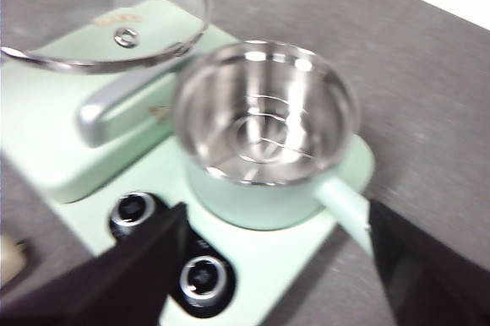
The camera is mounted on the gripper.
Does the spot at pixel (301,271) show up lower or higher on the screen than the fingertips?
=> lower
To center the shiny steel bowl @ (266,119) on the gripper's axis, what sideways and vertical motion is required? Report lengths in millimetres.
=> left by 11, down by 63
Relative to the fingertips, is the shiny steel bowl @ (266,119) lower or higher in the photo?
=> higher
